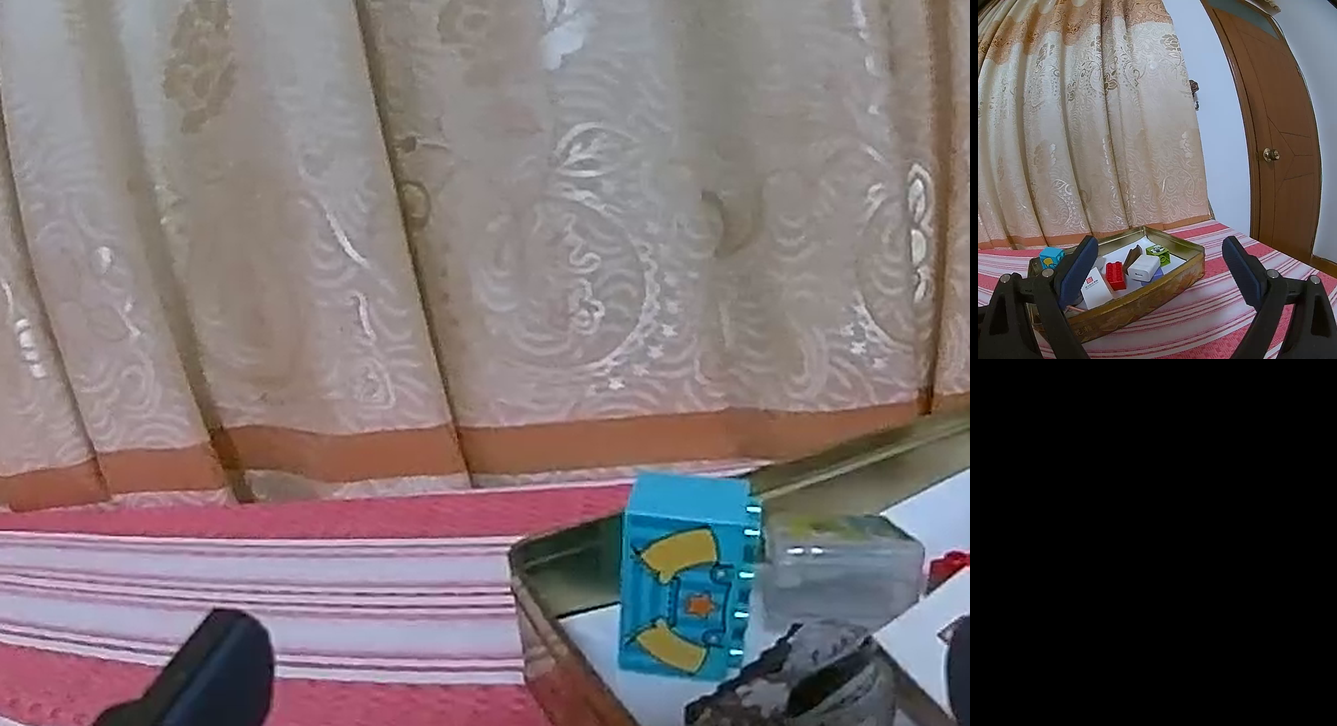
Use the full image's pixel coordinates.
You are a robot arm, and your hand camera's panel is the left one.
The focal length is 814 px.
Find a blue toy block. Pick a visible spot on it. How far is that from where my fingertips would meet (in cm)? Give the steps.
Where the fingertips would meet: at (603, 596), depth ≈ 13.1 cm
Blue toy block: at (683, 592), depth ≈ 25.3 cm
Ahead = object depth − fingertip depth = 25.3 − 13.1 = 12.2 cm
Right of the fingertips ≈ 2.5 cm
Down from the fingertips ≈ 3.2 cm
Straight-line distance = √(ahead² + right² + down²) = √(12.2² + 2.5² + 3.2²) = 12.9 cm
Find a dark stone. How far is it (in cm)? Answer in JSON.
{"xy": [795, 704], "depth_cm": 20.3}
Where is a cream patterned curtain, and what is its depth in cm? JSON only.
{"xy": [432, 7], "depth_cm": 38.3}
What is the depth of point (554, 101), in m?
0.391
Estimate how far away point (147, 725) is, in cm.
7.5
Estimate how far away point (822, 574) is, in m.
0.253
